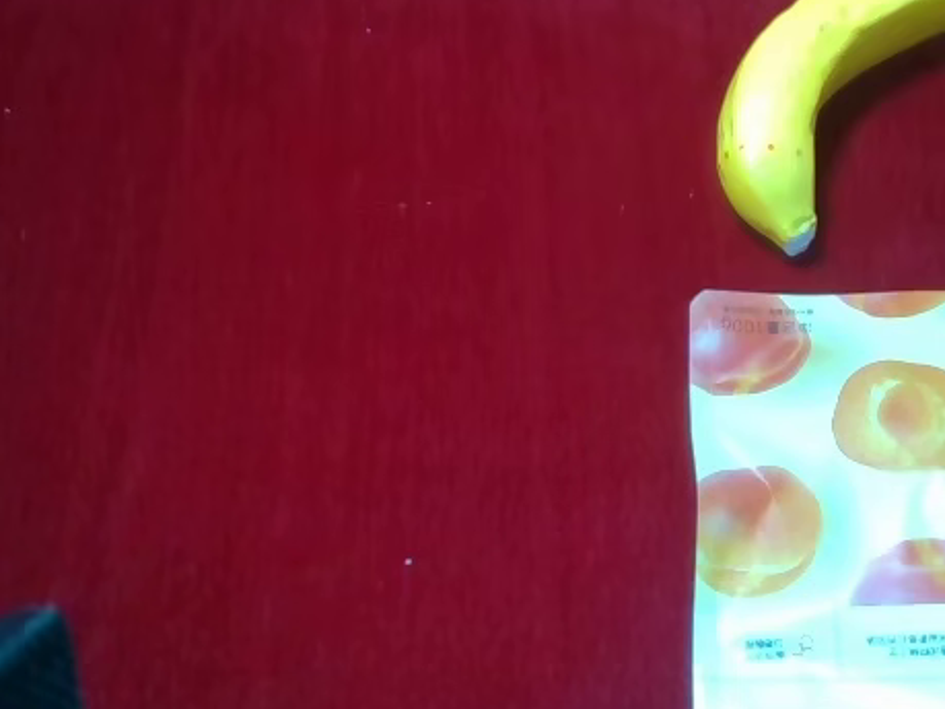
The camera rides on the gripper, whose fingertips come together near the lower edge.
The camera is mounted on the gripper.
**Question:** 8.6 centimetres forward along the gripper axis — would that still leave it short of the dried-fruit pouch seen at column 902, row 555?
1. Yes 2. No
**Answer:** 1

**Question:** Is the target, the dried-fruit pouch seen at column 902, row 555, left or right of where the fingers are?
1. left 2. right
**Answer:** 2

